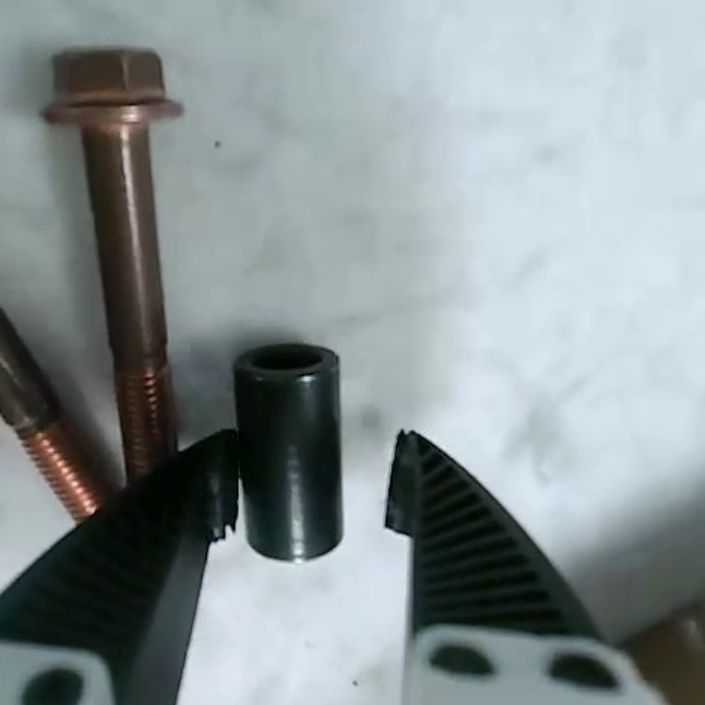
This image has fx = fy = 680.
### For a two-finger grasp, how wide is the black sleeve? Give it in centimetres.
1.7

### Estimate the physical length of the black sleeve from the picture. Give it in centimetres.
3.7

